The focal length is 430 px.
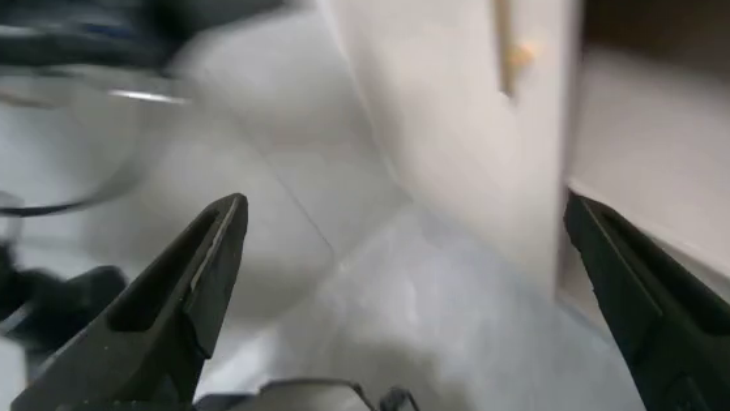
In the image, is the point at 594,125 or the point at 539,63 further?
the point at 594,125

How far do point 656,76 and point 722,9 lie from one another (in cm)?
10.9

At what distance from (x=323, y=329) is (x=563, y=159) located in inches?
26.84

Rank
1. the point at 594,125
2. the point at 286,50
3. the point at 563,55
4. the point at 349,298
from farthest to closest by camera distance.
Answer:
the point at 349,298
the point at 286,50
the point at 594,125
the point at 563,55

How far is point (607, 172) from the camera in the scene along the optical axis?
0.475 meters

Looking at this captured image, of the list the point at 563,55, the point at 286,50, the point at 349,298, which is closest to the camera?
the point at 563,55

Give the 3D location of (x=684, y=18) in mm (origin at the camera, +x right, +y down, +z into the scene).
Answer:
(404, -236, 530)

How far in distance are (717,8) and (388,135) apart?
1.665 ft

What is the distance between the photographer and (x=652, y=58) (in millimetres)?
530

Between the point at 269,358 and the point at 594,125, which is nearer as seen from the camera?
the point at 594,125

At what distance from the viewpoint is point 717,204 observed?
0.414 metres

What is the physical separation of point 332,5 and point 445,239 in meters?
0.519

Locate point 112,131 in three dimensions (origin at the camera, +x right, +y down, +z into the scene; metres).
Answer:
(-0.372, -0.110, 0.644)

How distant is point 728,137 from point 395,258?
632 millimetres

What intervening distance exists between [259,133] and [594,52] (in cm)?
54.5

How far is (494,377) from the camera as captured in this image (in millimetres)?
732

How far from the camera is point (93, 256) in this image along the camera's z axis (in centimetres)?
72.9

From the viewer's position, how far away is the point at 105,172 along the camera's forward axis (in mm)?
669

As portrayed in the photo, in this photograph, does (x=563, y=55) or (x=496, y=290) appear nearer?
(x=563, y=55)

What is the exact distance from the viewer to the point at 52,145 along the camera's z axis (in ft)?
2.009

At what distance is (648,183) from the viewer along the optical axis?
452mm

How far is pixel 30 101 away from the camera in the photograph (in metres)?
0.571

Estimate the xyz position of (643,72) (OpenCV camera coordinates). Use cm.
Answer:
(34.9, -16.7, 52.6)
